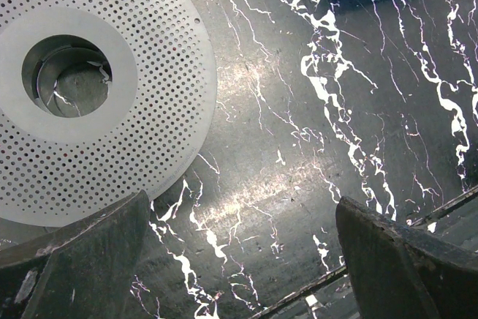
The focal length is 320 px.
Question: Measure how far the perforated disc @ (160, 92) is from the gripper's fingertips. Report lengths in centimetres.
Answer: Roughly 11.2cm.

